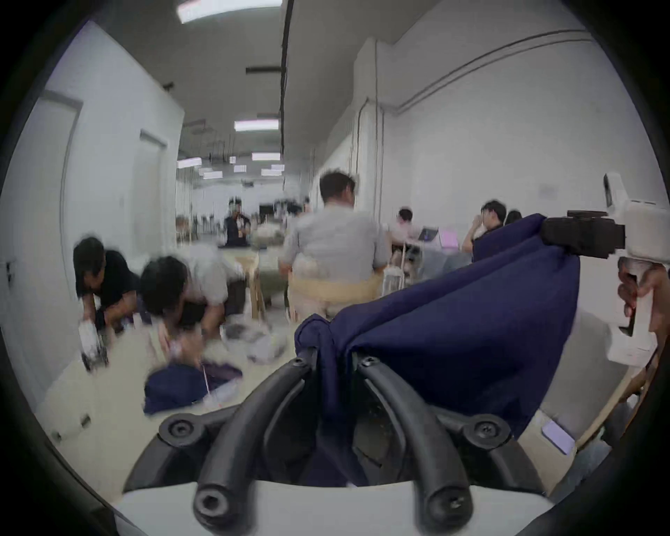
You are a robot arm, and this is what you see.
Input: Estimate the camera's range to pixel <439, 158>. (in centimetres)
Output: Somewhere near 236.6 cm.
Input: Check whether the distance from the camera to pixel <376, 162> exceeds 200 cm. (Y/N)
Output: Y
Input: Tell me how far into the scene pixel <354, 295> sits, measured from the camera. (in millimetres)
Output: It's 957 mm away.
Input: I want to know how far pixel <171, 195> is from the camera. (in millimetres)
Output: Roughly 2545 mm.
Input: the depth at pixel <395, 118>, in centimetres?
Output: I'd estimate 313.1 cm.
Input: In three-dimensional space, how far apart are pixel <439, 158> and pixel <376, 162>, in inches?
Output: They're about 52.7 in apart.
